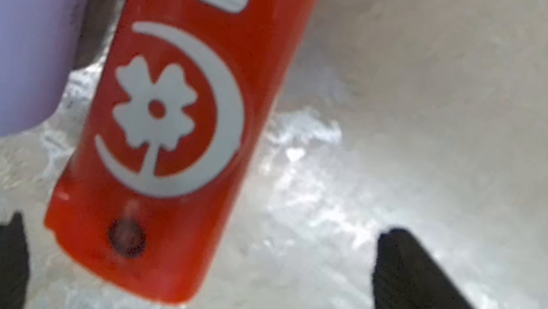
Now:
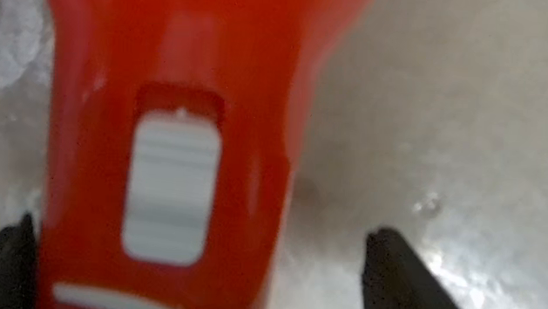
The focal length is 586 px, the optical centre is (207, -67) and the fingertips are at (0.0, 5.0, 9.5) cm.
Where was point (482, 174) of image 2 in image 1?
[532, 16]
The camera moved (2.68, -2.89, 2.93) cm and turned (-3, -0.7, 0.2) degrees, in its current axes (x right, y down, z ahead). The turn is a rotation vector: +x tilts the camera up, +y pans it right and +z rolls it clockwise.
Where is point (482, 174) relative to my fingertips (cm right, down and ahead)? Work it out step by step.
In image 1: (532, 16)
Lens distortion: small
With the camera's turn undone = (532, 16) rotated by (3, 0.7, -0.2) degrees = (540, -16)
Shift in y = -16 - 174 = -190 px
Pixels from centre = -16 - (-67) = 51 px
Depth = (focal length * move down - pixels from centre * move ahead) / shift = (586 * (-2.89) - 51 * 2.93) / (-190) = (-1693.54 - 149.43) / (-190) = -1842.97 / (-190) = 9.7 cm
Right of the camera ≈ 4.6 cm
Down from the camera ≈ 3.7 cm
Offset = (right, down, depth) - fingertips = (4.6, 3.7, 9.7) - (0.0, 5.0, 9.5) = (4.6, -1.3, 0.2) cm
Between the fingers? maybe
